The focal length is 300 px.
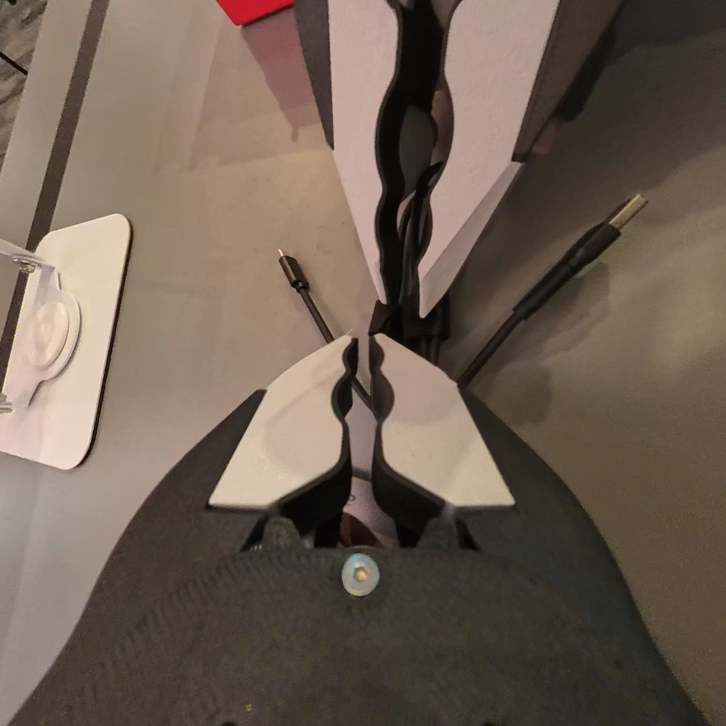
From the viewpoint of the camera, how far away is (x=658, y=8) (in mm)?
135

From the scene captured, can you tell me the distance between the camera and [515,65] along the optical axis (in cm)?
7.8

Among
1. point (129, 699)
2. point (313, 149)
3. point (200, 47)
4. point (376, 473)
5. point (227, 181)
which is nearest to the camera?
point (129, 699)

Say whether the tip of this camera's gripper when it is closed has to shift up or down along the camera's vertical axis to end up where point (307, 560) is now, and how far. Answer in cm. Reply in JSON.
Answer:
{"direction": "down", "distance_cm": 4.3}

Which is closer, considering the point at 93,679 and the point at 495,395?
the point at 93,679

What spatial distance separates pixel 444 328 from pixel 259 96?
239 mm

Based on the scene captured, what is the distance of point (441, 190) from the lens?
0.101 metres

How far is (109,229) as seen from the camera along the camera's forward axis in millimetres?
282

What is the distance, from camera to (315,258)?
0.189 metres

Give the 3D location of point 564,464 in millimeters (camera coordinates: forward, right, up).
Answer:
(124, 82, -41)

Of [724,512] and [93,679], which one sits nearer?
[93,679]

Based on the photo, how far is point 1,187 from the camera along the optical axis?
411 mm

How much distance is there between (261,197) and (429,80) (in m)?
0.138

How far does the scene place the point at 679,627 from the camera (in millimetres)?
104

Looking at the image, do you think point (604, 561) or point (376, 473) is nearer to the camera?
point (604, 561)

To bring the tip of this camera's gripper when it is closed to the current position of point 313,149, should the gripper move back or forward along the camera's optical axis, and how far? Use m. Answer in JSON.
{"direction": "forward", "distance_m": 0.061}

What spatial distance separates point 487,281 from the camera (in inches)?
5.78

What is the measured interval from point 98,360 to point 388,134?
0.937 feet

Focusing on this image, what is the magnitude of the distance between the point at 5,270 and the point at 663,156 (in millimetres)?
604

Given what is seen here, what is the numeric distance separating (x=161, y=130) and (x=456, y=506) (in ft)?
1.259

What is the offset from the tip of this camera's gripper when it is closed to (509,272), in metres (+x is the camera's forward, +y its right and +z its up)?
(0.000, 0.068, 0.032)

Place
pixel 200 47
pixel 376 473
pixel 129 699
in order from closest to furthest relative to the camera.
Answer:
pixel 129 699, pixel 376 473, pixel 200 47

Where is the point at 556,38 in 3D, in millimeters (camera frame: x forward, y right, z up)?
(72, 46, 77)

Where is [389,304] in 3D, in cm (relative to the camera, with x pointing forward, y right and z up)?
(14.5, 1.3, 2.8)

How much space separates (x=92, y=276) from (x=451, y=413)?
348 mm

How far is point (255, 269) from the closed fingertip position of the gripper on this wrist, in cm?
11.2

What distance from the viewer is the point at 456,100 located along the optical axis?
87 mm
